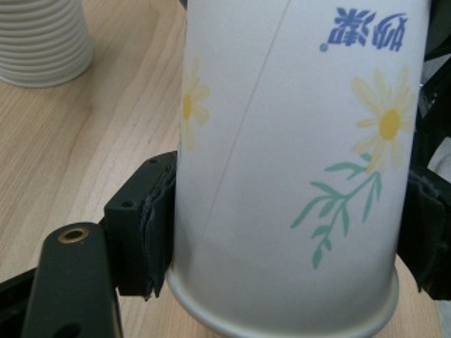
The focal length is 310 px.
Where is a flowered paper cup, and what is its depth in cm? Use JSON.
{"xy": [286, 161], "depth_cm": 6.0}
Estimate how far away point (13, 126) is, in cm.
19.9
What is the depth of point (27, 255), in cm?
16.2
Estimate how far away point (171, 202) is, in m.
0.09
